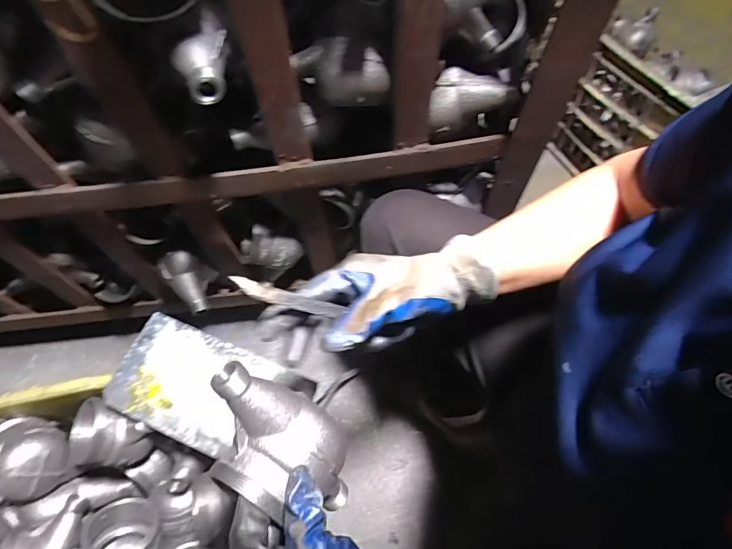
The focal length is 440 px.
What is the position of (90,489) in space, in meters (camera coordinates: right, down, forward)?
(-0.373, 0.291, 0.602)

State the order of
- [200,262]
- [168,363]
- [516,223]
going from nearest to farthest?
[516,223]
[168,363]
[200,262]

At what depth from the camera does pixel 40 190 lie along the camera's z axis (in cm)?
49.5

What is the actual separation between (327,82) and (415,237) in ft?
0.604

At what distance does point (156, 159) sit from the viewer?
19.35 inches

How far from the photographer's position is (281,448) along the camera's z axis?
0.309 m

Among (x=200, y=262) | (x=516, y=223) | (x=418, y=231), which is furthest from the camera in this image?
(x=200, y=262)

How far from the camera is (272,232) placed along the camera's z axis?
2.122 feet

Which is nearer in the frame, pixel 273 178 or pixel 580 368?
pixel 580 368

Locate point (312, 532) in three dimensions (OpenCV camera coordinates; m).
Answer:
(-0.032, 0.155, 0.267)

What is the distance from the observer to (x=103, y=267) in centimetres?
70.9

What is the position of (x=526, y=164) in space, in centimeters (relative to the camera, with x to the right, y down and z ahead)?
(19.9, -13.6, 55.0)

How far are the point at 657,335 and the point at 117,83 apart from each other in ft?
1.508

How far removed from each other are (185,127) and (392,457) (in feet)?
2.046

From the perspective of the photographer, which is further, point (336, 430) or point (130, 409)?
point (130, 409)

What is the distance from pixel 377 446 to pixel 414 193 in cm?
48.0

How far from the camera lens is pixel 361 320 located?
0.324 m

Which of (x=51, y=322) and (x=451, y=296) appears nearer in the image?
(x=451, y=296)

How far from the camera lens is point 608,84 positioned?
0.910 metres

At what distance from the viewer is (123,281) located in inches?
30.49

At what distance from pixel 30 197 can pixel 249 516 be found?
0.440m

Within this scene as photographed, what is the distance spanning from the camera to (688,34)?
93.9 cm

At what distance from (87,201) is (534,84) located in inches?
19.77
